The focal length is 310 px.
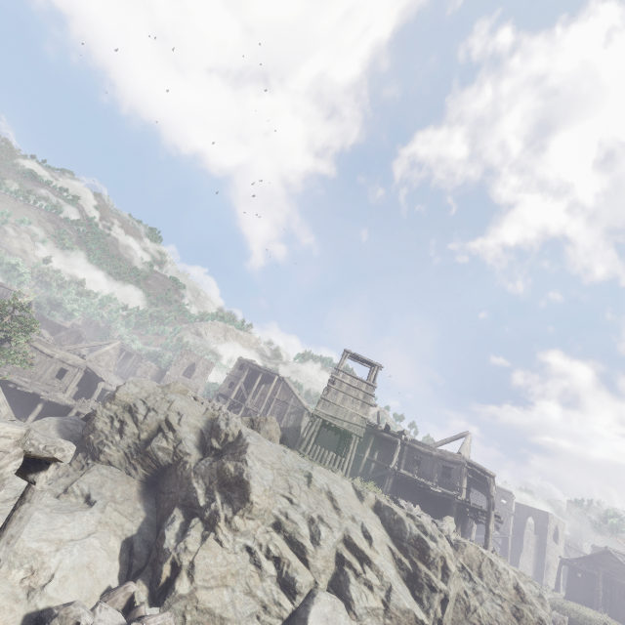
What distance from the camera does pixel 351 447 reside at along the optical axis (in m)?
21.1

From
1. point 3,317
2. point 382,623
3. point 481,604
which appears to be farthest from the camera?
point 3,317

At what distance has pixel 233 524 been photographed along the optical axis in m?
10.8

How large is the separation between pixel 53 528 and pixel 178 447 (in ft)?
15.6

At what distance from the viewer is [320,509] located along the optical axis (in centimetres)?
1257

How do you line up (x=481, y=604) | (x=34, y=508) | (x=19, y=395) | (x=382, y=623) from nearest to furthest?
(x=34, y=508) < (x=382, y=623) < (x=481, y=604) < (x=19, y=395)

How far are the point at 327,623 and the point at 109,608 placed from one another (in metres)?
6.42

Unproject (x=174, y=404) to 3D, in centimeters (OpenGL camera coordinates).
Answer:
(-688, -460, -1557)

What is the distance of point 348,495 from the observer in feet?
47.2

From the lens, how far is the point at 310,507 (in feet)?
41.1

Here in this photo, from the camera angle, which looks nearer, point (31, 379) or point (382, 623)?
point (382, 623)

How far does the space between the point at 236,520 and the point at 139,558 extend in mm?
3510

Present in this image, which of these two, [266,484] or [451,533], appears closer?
[266,484]

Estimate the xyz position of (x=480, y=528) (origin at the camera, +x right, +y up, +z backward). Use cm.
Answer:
(2640, -3390, -4897)

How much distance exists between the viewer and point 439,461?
85.0ft

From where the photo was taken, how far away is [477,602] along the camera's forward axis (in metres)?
13.7

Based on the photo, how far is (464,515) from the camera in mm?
26875

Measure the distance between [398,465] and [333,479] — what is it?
14635 millimetres

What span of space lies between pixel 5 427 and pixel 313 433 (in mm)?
18255

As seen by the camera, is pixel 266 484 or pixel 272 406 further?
pixel 272 406

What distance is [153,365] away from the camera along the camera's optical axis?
53.4 metres

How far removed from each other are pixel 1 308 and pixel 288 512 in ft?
64.3

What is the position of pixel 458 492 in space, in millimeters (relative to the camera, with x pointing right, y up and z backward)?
(10439, -12883, -22344)
